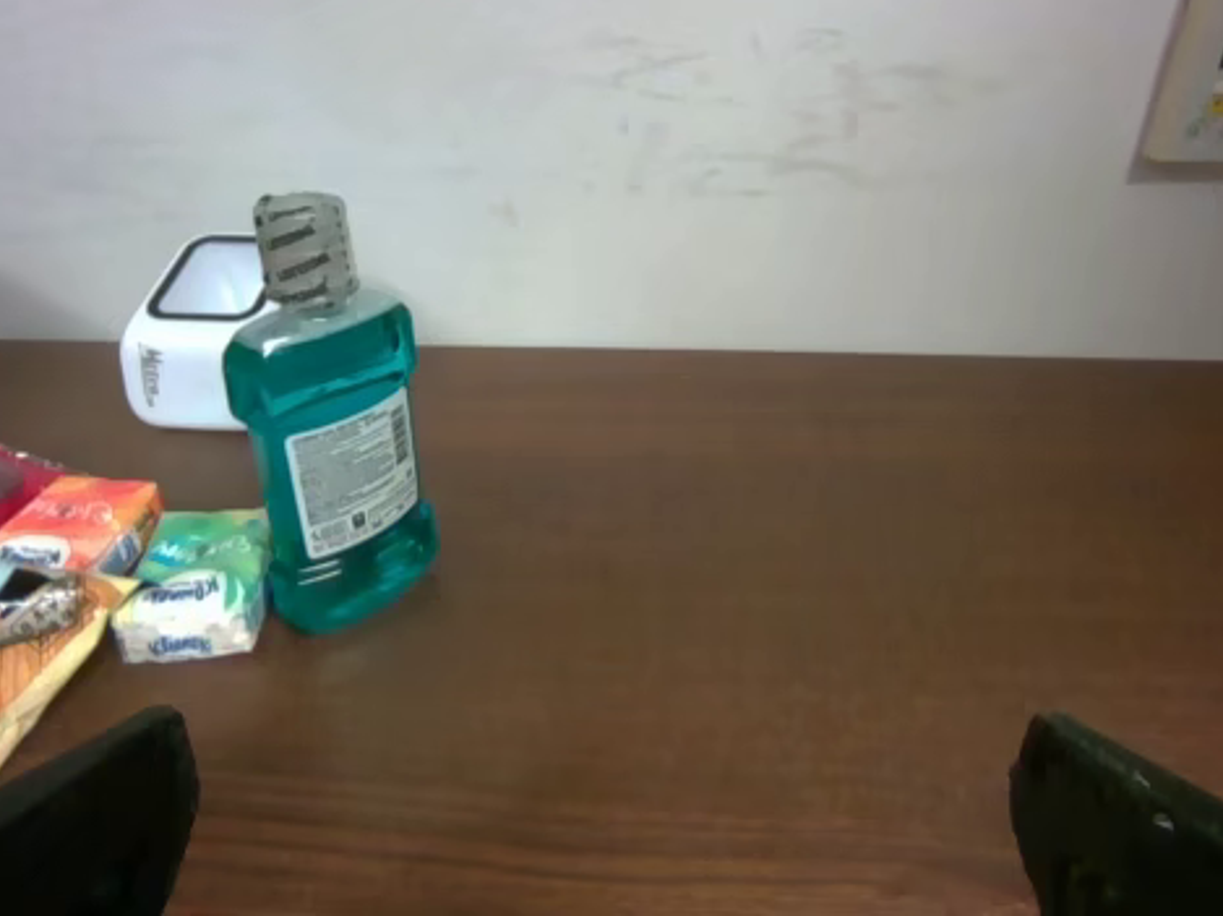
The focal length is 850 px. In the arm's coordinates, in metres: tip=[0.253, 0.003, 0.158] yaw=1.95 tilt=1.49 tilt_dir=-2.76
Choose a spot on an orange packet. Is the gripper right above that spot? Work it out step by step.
Orange packet: at (82, 528)
Where the gripper would land: below the image
Gap right in the image: about -0.234 m
Gap up in the image: about 0.244 m
Image right, in the arm's axes = (cos(yaw), sin(yaw)) = (cos(1.95), sin(1.95)) = (-0.370, 0.929)
Image up, in the arm's axes = (-sin(yaw), cos(yaw)) = (-0.929, -0.370)
Move = gap right * image right + gap up * image up = -0.234 * (-0.370, 0.929) + 0.244 * (-0.929, -0.370) = (-0.140, -0.308) m
Target = tip + move = (0.253, 0.003) + (-0.140, -0.308) = (0.113, -0.305) m
Distance to move = sqrt((-0.140)^2 + (-0.308)^2) = 0.338 m
Lined up (within 0.02 m)? 0.338 >= 0.02, so no
